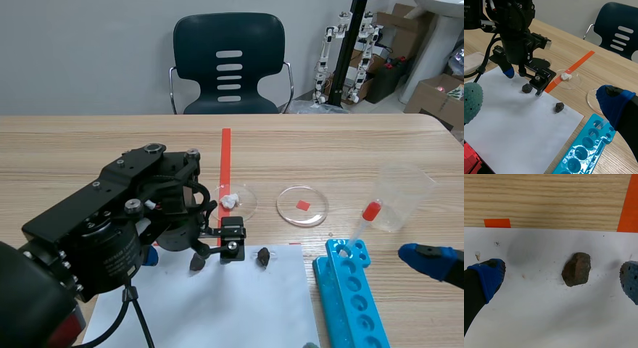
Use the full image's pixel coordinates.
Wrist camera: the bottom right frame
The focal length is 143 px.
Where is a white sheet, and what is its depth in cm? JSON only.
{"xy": [538, 319], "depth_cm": 15.5}
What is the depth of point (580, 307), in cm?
14.6
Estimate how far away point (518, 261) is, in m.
0.123
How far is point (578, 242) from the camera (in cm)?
11.5
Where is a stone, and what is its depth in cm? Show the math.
Location: (576, 269)
Opposite edges: (572, 286), (580, 252)
Size in the image = √((580 - 572)² + (286 - 252)²) = 35 px
Real size ≈ 2.8 cm
Distance from the camera = focal length × real size / size in the image = 143 × 2.8 / 35 = 11.4 cm
